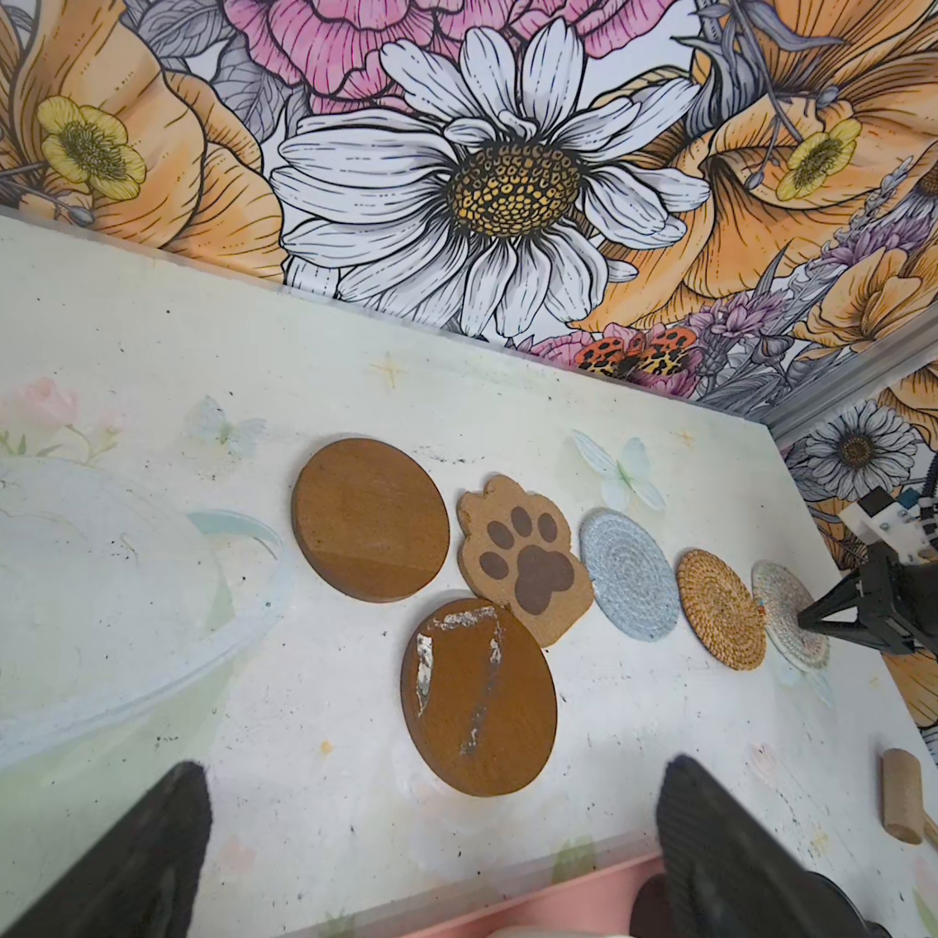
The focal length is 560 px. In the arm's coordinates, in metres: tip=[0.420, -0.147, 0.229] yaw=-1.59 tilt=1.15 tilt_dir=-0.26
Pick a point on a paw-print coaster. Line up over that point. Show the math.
Paw-print coaster: at (521, 566)
Spot straight below the gripper: (202, 870)
Error right in the picture: about 0.187 m
Error up in the picture: about 0.181 m
Picture right, in the arm's axes = (cos(yaw), sin(yaw)) = (cos(-1.59), sin(-1.59)) = (-0.019, -1.000)
Picture up, in the arm's axes = (-sin(yaw), cos(yaw)) = (1.000, -0.019)
Move = error right * picture right + error up * picture up = 0.187 * (-0.019, -1.000) + 0.181 * (1.000, -0.019) = (0.177, -0.190) m
Target = tip + move = (0.420, -0.147) + (0.177, -0.190) = (0.597, -0.337) m
Distance to move = sqrt(0.177^2 + (-0.190)^2) = 0.260 m
Already lined up (within 0.02 m)? 0.260 >= 0.02, so no
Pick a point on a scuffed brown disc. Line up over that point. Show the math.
Scuffed brown disc: at (477, 676)
Spot straight below the gripper: (202, 870)
Error right in the picture: about 0.140 m
Error up in the picture: about 0.096 m
Picture right, in the arm's axes = (cos(yaw), sin(yaw)) = (cos(-1.59), sin(-1.59)) = (-0.019, -1.000)
Picture up, in the arm's axes = (-sin(yaw), cos(yaw)) = (1.000, -0.019)
Move = error right * picture right + error up * picture up = 0.140 * (-0.019, -1.000) + 0.096 * (1.000, -0.019) = (0.093, -0.142) m
Target = tip + move = (0.420, -0.147) + (0.093, -0.142) = (0.513, -0.289) m
Distance to move = sqrt(0.093^2 + (-0.142)^2) = 0.170 m
Already lined up (within 0.02 m)? 0.170 >= 0.02, so no
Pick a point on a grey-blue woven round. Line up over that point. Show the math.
Grey-blue woven round: at (631, 569)
Spot straight below the gripper: (202, 870)
Error right in the picture: about 0.304 m
Error up in the picture: about 0.204 m
Picture right, in the arm's axes = (cos(yaw), sin(yaw)) = (cos(-1.59), sin(-1.59)) = (-0.019, -1.000)
Picture up, in the arm's axes = (-sin(yaw), cos(yaw)) = (1.000, -0.019)
Move = error right * picture right + error up * picture up = 0.304 * (-0.019, -1.000) + 0.204 * (1.000, -0.019) = (0.198, -0.308) m
Target = tip + move = (0.420, -0.147) + (0.198, -0.308) = (0.618, -0.455) m
Distance to move = sqrt(0.198^2 + (-0.308)^2) = 0.366 m
Already lined up (within 0.02 m)? 0.366 >= 0.02, so no
